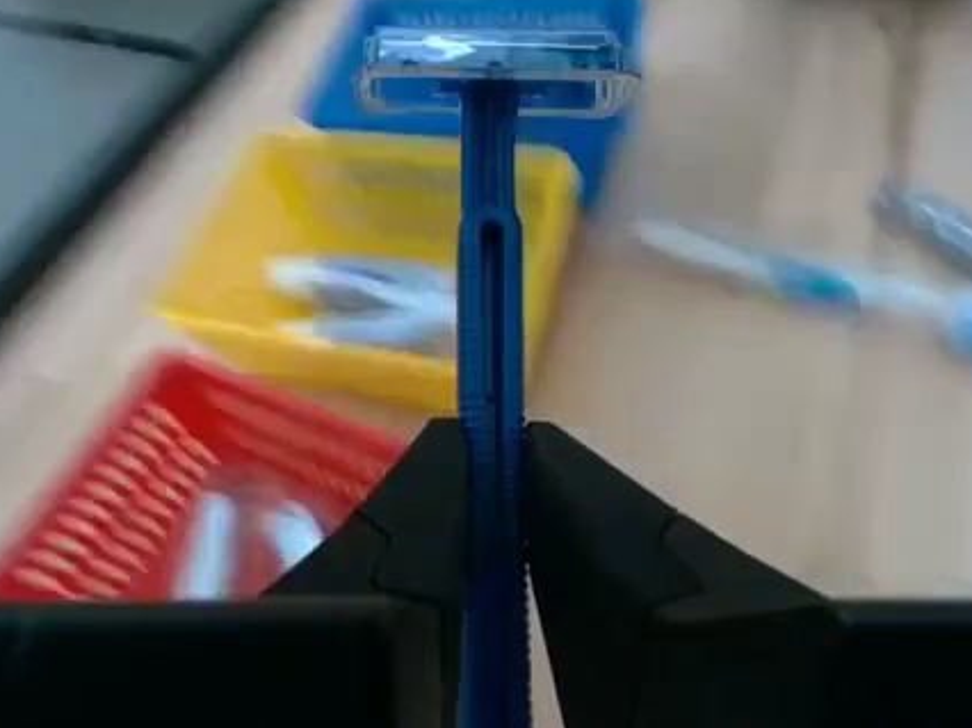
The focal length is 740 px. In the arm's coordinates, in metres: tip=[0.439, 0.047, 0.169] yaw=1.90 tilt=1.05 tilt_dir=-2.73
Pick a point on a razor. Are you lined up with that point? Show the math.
Razor: pixel (489, 259)
Spot straight below the gripper: (496, 461)
Gap right in the picture ≈ 0.001 m
Gap up in the picture ≈ 0.020 m
Picture right, in the arm's axes = (cos(yaw), sin(yaw)) = (cos(1.90), sin(1.90)) = (-0.323, 0.946)
Picture up, in the arm's axes = (-sin(yaw), cos(yaw)) = (-0.946, -0.323)
Move = gap right × picture right + gap up × picture up = 0.001 × (-0.323, 0.946) + 0.020 × (-0.946, -0.323) = (-0.019, -0.006) m
New position = tip + move = (0.439, 0.047) + (-0.019, -0.006) = (0.420, 0.041) m
Distance to move = √((-0.019)² + (-0.006)²) = 0.01992 m
Lined up (within 0.02 m)? 0.01992 < 0.02, so yes
